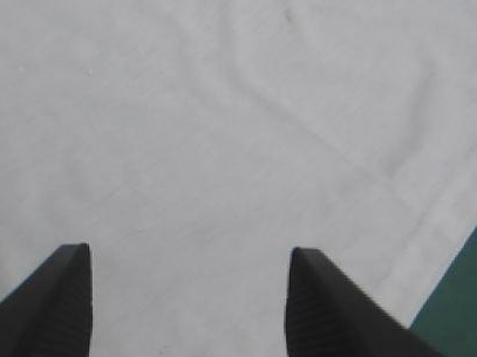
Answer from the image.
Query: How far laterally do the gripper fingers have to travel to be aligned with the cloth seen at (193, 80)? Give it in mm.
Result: 3 right
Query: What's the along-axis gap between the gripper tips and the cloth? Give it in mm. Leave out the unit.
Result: 173
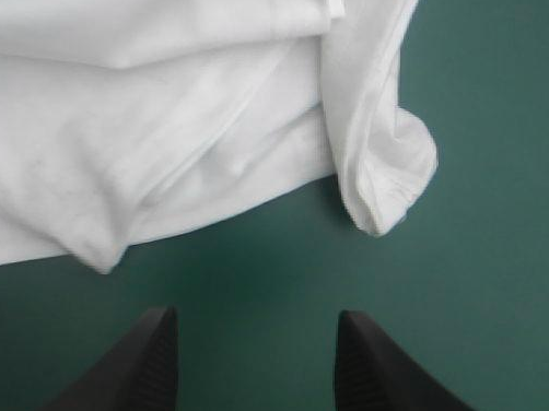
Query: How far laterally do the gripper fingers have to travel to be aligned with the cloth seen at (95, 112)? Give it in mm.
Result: 63 left
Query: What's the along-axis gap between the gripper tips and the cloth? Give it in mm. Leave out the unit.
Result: 110
